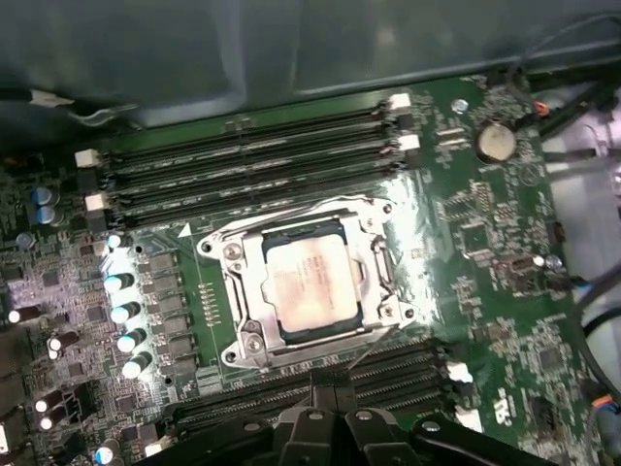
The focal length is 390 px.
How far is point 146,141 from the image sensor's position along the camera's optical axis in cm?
18.8

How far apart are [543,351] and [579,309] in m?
0.03

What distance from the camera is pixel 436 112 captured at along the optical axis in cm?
20.6

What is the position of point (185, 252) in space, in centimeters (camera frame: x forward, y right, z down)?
(18.9, -6.0, 0.8)

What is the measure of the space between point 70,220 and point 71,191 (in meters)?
0.01

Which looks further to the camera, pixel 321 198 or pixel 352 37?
pixel 321 198

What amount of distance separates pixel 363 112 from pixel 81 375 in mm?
190

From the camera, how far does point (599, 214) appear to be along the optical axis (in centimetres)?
23.3

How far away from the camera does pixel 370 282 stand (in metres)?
0.19

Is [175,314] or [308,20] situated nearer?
[308,20]

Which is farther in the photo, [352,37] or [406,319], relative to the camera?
[406,319]

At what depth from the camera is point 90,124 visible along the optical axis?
16.9 centimetres

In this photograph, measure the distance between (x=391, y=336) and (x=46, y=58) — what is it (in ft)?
0.61

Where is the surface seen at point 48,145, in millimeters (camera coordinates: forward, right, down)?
(181, -124, -44)

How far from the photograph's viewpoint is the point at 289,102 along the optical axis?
196 mm

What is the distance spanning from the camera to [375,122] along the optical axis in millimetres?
198

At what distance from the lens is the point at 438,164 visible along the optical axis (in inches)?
8.11

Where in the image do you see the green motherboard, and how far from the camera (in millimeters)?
(495, 252), 209 millimeters
